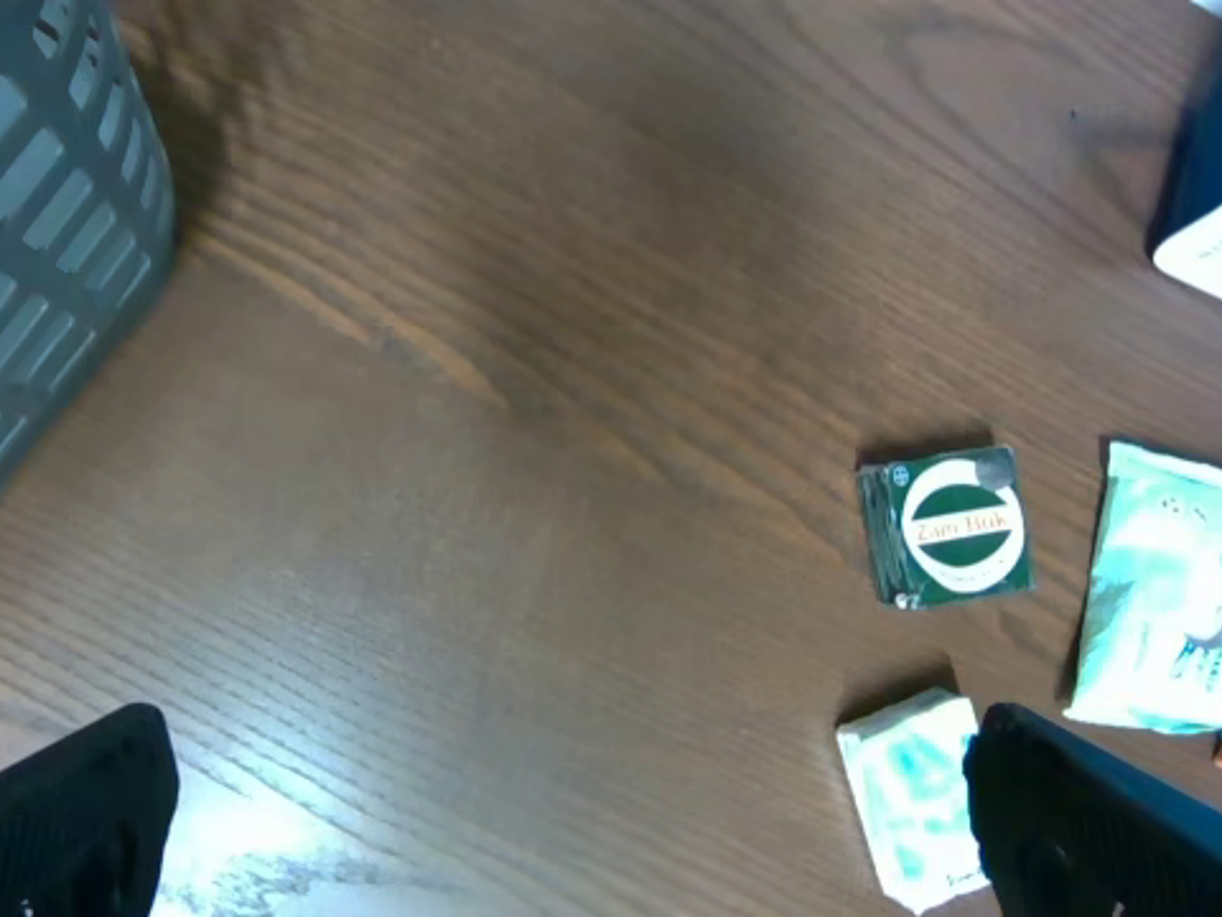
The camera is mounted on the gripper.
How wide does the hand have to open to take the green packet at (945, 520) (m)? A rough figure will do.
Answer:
0.07
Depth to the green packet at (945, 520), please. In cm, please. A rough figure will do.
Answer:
34
